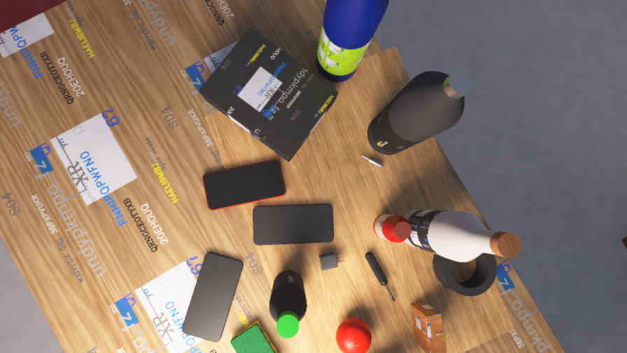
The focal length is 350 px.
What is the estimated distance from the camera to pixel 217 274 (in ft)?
2.20

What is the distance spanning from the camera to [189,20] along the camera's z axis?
715mm

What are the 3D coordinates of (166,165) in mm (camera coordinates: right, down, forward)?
(-289, -21, 689)

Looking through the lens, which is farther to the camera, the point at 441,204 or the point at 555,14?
the point at 555,14

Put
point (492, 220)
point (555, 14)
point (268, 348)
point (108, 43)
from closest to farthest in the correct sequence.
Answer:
point (268, 348) → point (108, 43) → point (492, 220) → point (555, 14)

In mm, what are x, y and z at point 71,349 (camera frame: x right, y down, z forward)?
(-451, 321, 651)

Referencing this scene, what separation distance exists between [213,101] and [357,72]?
0.988ft

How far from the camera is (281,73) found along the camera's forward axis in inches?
25.87

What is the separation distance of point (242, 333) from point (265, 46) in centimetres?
53.8

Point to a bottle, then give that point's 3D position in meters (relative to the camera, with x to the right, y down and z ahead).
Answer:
[458, 235], at (0.204, 0.083, 0.494)

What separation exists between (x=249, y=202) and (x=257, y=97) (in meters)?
0.20

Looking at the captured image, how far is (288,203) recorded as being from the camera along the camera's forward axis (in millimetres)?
700

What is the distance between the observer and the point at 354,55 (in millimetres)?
599

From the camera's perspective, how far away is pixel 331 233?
2.272ft

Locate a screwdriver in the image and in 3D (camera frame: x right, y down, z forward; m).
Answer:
[378,271], at (0.127, 0.186, 0.685)

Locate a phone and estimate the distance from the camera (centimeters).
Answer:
(292, 224), 68.9 centimeters

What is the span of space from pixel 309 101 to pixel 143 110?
33.3 cm

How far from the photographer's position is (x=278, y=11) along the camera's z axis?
730mm

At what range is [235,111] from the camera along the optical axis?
645 mm

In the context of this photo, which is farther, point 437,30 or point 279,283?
point 437,30
